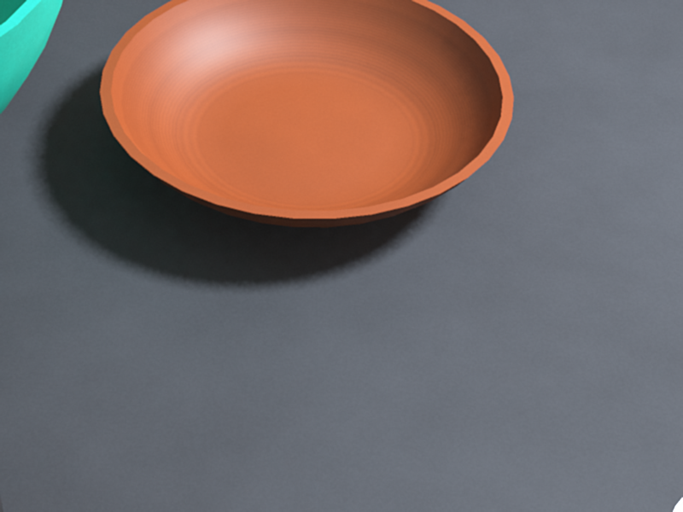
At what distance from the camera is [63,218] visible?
398 millimetres

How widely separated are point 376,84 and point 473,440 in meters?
0.135

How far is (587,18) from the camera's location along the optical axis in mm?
481

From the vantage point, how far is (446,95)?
1.412 feet

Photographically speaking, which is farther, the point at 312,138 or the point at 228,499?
the point at 312,138

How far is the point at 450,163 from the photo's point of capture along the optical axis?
406mm

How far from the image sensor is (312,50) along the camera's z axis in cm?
44.9

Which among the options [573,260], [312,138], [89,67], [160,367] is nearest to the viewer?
[160,367]

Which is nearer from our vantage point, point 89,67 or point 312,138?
point 312,138

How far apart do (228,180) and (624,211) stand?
110 mm

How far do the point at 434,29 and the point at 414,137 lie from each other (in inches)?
1.50

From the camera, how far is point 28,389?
1.154 feet

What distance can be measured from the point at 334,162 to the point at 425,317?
0.061 metres

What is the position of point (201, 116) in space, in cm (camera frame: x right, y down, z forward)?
(-4.0, -4.0, 42.6)

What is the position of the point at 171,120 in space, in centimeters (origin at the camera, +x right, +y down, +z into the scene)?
(-4.8, -3.8, 42.0)

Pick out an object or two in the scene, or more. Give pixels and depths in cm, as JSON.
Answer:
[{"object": "bowl", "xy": [306, 105], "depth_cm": 43.3}]

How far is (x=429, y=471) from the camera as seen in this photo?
339 millimetres

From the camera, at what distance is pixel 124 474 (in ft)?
1.095
